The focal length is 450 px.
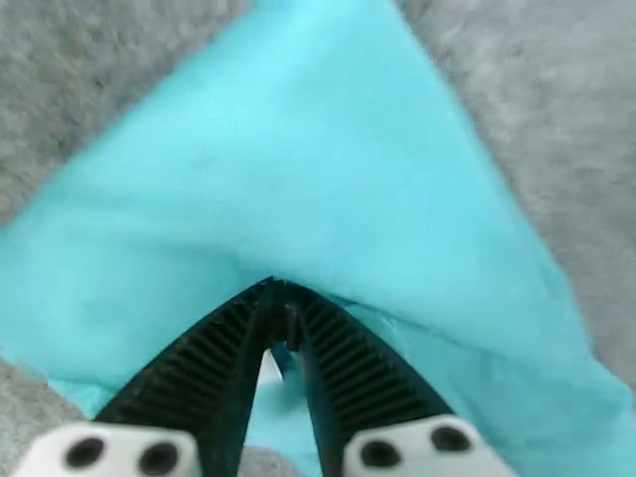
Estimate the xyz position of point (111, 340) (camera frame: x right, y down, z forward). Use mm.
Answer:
(-67, 36, 153)

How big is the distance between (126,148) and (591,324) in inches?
6.60

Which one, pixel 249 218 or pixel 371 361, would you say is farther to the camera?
pixel 249 218

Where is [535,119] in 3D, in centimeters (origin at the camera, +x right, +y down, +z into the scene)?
(6.5, -3.3, 13.3)

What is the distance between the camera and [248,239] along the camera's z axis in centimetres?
13.5

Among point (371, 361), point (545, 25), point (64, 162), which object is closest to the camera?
point (371, 361)

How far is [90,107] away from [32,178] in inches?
1.34

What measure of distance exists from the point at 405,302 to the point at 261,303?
0.045 m

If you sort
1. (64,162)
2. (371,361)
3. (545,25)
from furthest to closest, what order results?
(64,162) → (545,25) → (371,361)

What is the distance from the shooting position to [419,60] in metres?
0.114

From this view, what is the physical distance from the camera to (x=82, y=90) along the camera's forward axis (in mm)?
135

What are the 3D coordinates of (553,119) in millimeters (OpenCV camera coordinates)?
(70, -33, 132)

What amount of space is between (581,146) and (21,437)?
0.258m

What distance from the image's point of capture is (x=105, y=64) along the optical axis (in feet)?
0.432

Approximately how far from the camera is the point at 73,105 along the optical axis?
0.451 feet

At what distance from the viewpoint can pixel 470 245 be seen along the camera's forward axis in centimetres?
13.2

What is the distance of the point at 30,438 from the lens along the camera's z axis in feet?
0.686

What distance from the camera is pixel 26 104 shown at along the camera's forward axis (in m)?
0.138

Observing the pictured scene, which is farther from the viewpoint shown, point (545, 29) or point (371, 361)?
point (545, 29)

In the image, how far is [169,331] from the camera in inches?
5.97

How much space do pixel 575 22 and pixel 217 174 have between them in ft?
0.346

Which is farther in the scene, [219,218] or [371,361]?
[219,218]

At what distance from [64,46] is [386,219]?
10.5 cm
